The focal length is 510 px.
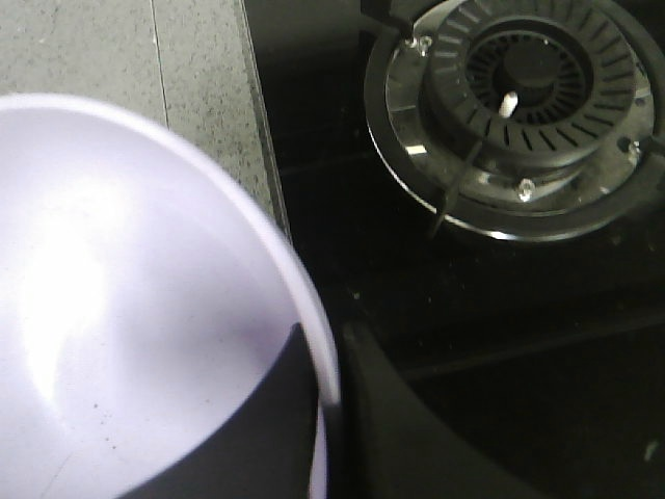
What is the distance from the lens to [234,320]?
147 millimetres

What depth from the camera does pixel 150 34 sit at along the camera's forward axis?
34.6 centimetres

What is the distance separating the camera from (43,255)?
0.153 m

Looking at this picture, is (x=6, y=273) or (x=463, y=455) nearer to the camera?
(x=463, y=455)

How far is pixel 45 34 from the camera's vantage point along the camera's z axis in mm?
350

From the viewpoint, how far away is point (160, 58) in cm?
33.9

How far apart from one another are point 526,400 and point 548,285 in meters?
0.060

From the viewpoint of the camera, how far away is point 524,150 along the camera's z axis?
264mm

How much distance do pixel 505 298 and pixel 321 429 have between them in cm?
19.2

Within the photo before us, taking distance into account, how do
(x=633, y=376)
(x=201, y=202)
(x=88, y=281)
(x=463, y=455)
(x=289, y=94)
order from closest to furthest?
1. (x=463, y=455)
2. (x=201, y=202)
3. (x=88, y=281)
4. (x=633, y=376)
5. (x=289, y=94)

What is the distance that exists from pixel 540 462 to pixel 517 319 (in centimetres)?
6.6

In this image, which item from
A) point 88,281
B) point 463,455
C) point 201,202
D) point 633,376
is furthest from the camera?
point 633,376

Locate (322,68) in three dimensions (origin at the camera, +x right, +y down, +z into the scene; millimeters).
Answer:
(-8, -104, 326)

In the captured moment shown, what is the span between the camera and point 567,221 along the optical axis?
279 millimetres

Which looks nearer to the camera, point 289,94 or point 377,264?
point 377,264

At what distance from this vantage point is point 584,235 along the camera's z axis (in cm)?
28.1

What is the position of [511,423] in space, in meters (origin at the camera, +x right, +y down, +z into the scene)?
(0.083, 0.090, 0.246)

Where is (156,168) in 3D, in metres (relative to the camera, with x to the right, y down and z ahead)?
(-0.046, -0.017, 0.133)

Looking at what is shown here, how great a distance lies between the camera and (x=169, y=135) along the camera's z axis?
0.124 m

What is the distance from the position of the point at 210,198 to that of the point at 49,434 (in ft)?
0.283

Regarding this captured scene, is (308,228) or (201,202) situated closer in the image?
(201,202)

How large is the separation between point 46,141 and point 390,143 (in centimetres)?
19.8

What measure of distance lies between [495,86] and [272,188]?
0.138m
